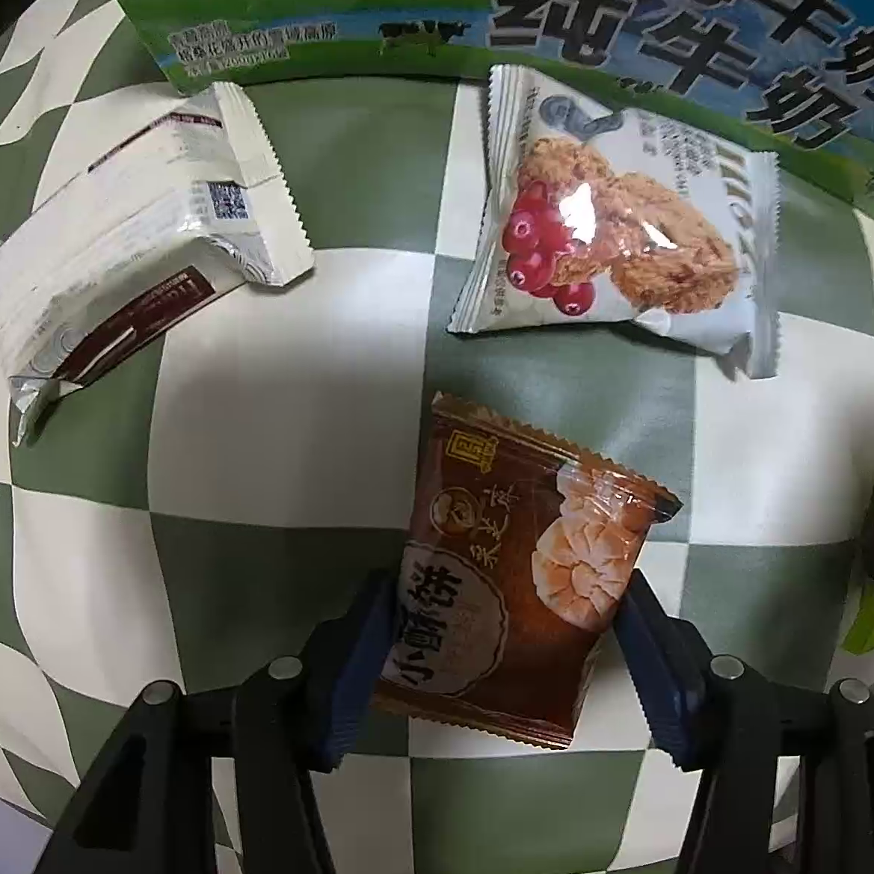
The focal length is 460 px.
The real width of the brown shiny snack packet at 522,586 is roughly 4.9 cm.
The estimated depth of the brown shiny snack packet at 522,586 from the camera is 9.5 cm.
